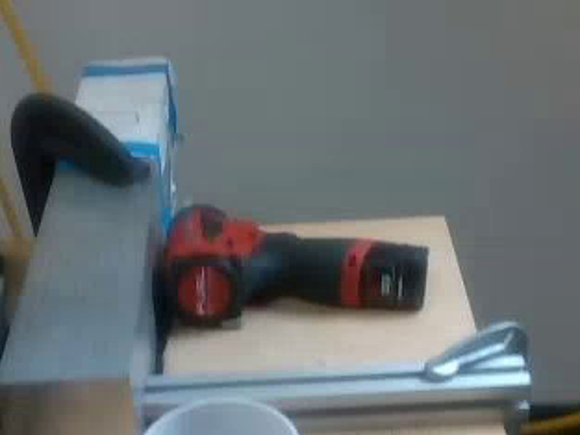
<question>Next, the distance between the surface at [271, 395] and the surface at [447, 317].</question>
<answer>That's roughly 0.170 m.</answer>
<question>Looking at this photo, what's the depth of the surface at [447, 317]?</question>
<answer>Roughly 0.798 m.</answer>
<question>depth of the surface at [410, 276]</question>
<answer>The surface at [410, 276] sits about 0.793 m away.</answer>
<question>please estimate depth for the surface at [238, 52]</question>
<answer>Roughly 1.385 m from the viewpoint.</answer>
